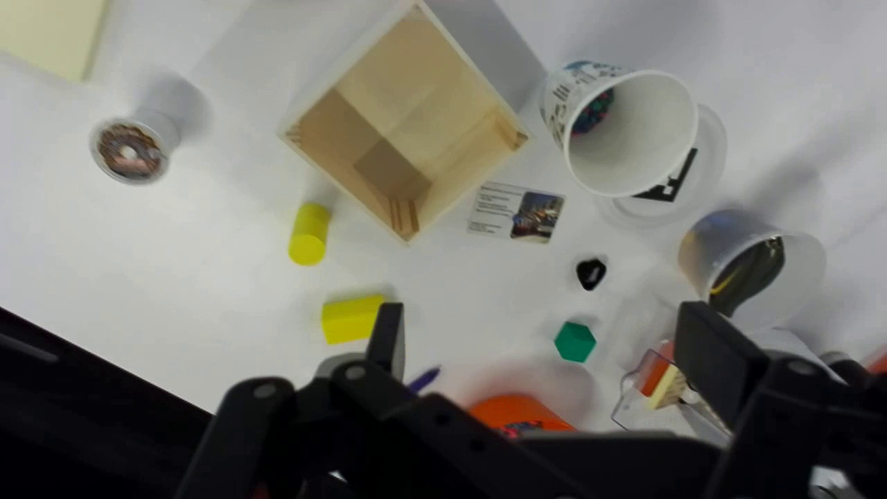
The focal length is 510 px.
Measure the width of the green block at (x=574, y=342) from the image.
0.038 metres

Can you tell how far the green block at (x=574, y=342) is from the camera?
0.533 metres

